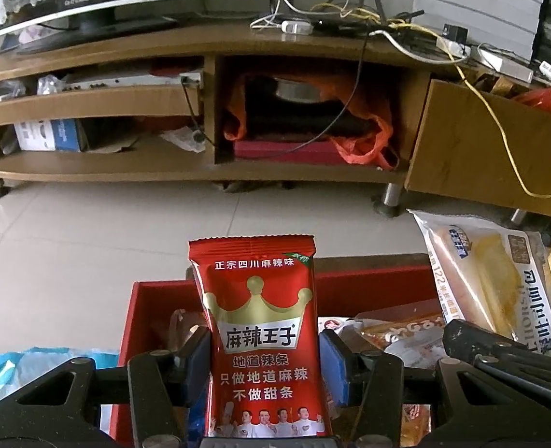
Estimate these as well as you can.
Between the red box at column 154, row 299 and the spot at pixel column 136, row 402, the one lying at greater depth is the red box at column 154, row 299.
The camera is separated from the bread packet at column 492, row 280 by 15 centimetres.
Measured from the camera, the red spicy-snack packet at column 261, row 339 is 14 centimetres away.
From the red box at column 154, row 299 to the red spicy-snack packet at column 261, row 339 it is 12 centimetres.
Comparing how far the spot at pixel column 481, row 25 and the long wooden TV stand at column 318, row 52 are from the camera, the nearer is the long wooden TV stand at column 318, row 52.
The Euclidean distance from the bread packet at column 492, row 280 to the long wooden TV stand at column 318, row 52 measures 56 centimetres.
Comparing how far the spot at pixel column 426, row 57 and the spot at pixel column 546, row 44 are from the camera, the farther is the spot at pixel column 546, row 44.
